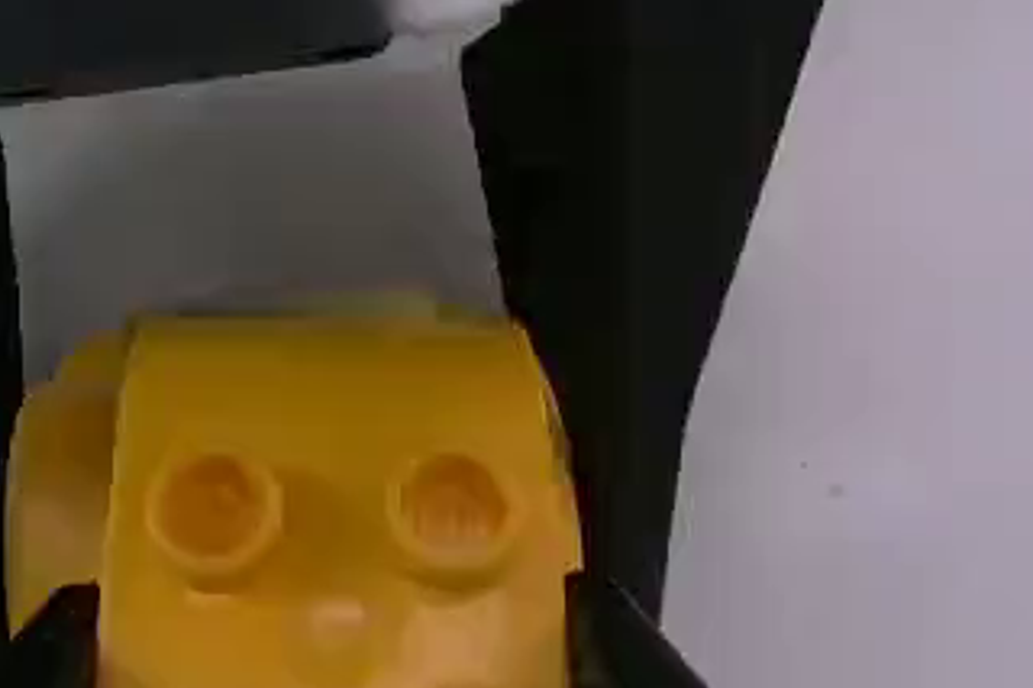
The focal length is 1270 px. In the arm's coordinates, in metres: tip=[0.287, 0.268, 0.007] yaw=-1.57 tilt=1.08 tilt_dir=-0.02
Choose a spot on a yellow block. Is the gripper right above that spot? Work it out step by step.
Yellow block: pixel (327, 544)
Going straight down, the gripper lands at: (345, 653)
Offset right in the image ≈ -0.001 m
Offset up in the image ≈ 0.005 m
Image right, in the arm's axes = (cos(yaw), sin(yaw)) = (cos(-1.57), sin(-1.57)) = (0.001, -1.000)
Image up, in the arm's axes = (-sin(yaw), cos(yaw)) = (1.000, 0.001)
Move = offset right × image right + offset up × image up = -0.001 × (0.001, -1.000) + 0.005 × (1.000, 0.001) = (0.005, 0.001) m
Target = tip + move = (0.287, 0.268) + (0.005, 0.001) = (0.292, 0.269) m
Length of the move = √(0.005² + 0.001²) = 0.005 m
Lined up (within 0.02 m)? 0.005 < 0.02, so yes
